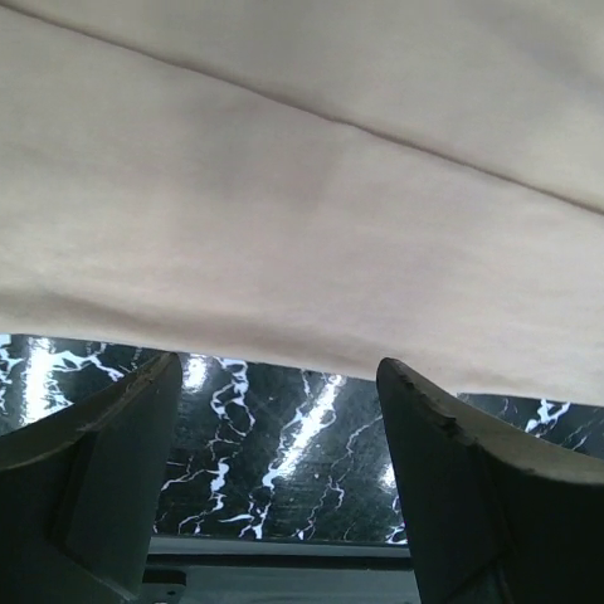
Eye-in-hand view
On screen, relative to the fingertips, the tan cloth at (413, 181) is higher.
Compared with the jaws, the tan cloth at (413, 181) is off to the right.
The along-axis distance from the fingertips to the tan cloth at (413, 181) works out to 3.4 inches.
